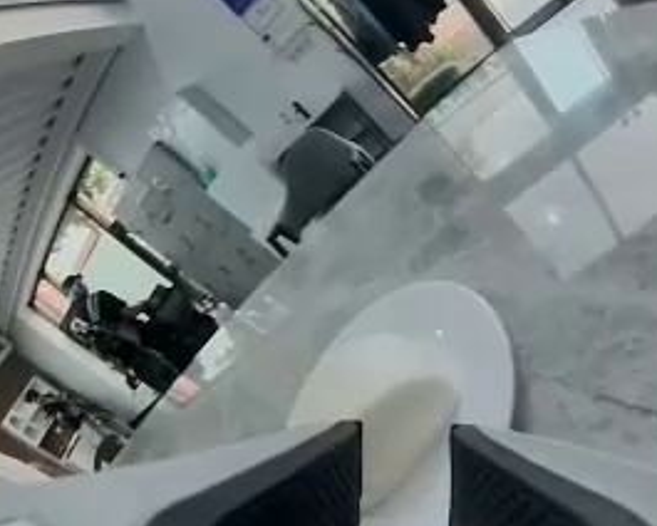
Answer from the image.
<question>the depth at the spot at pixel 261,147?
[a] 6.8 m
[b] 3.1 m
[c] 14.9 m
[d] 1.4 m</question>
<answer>[b] 3.1 m</answer>
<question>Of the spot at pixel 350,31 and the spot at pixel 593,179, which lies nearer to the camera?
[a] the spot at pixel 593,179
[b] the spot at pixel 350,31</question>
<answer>[a] the spot at pixel 593,179</answer>
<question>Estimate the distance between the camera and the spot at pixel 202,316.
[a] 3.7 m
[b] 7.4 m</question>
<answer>[a] 3.7 m</answer>
